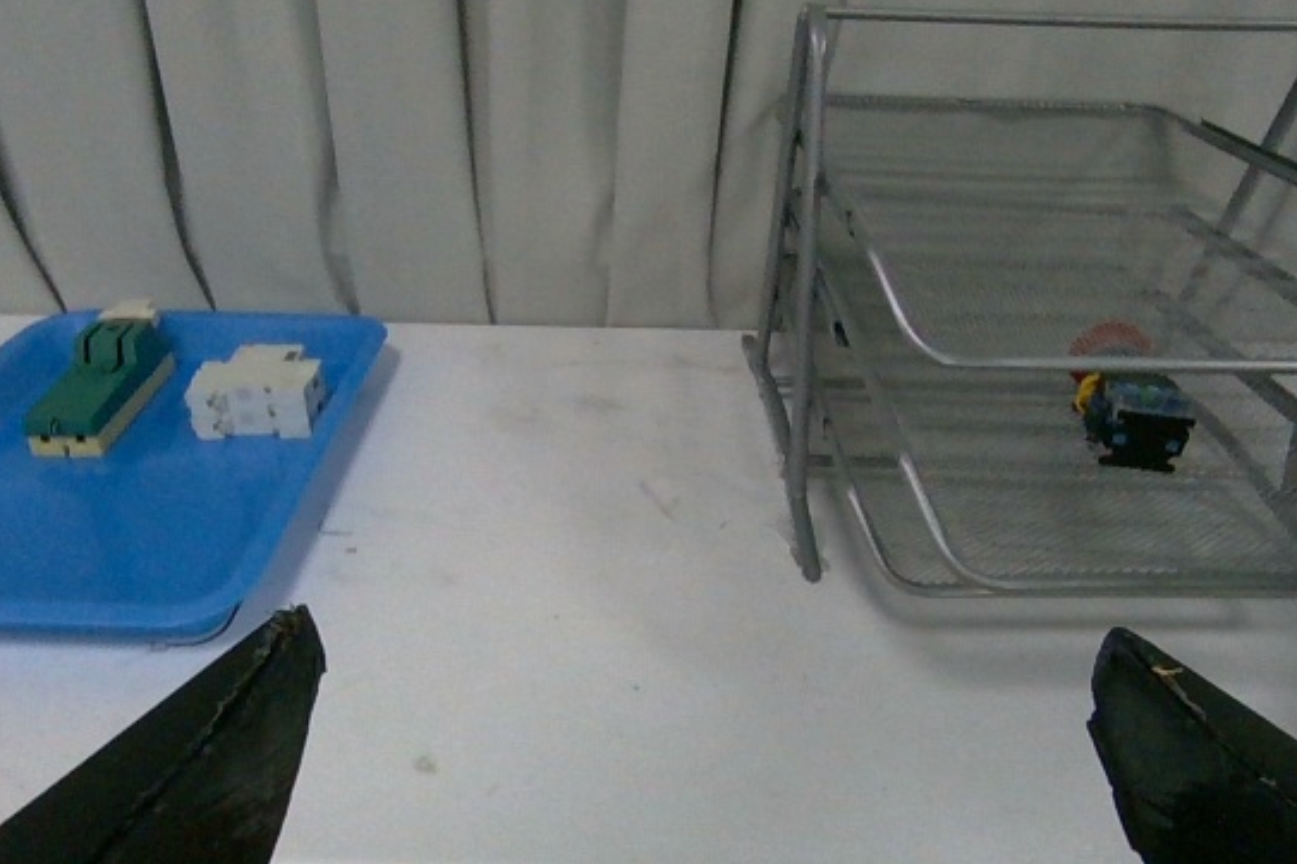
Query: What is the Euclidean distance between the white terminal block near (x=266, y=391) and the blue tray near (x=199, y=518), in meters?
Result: Close to 0.094 m.
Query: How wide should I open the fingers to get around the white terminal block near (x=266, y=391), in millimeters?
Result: Close to 84 mm.
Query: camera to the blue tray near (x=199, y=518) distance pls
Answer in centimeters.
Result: I'd estimate 53.7 cm.
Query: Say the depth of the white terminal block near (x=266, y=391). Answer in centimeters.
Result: I'd estimate 59.3 cm.
